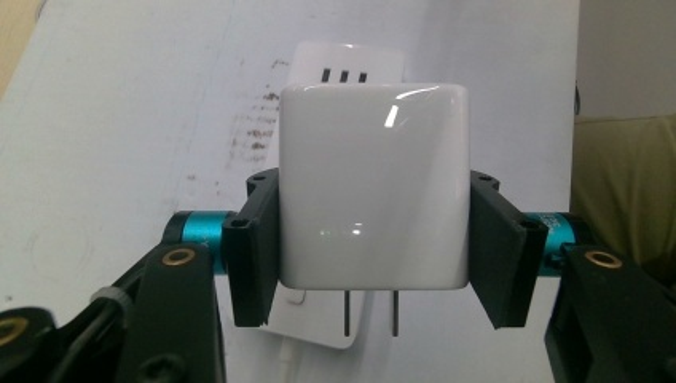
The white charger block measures 4.8 centimeters across.
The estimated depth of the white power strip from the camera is 21.9 centimeters.
